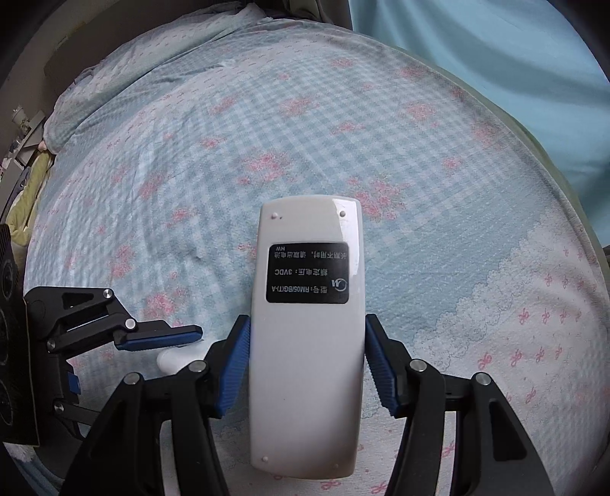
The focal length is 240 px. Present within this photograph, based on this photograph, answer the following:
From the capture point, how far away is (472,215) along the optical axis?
0.563ft

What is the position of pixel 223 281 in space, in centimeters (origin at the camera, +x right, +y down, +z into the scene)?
(-6.7, 1.7, 18.5)

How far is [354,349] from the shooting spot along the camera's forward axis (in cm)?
9.9

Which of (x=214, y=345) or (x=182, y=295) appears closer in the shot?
(x=214, y=345)

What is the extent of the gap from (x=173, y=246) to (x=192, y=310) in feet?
0.226

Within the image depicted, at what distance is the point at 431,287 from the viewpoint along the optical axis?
0.519 feet

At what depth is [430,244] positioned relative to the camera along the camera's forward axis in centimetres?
16.9

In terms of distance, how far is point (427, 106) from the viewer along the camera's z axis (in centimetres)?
22.5

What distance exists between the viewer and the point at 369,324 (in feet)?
0.343

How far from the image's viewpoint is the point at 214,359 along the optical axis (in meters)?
0.081

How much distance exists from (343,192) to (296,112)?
0.451ft

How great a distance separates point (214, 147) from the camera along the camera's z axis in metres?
0.238

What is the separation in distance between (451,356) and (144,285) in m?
0.277

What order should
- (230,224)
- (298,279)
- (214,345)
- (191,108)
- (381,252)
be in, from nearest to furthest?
(214,345)
(298,279)
(381,252)
(230,224)
(191,108)

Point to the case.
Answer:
[175, 361]

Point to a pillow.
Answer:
(133, 76)

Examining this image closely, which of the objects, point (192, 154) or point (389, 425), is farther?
point (192, 154)

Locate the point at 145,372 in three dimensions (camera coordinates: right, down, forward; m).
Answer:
(-0.149, 0.104, 0.162)

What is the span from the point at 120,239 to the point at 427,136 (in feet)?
1.230

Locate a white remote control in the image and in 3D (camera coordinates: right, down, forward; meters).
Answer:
(307,336), at (0.001, 0.034, 0.103)
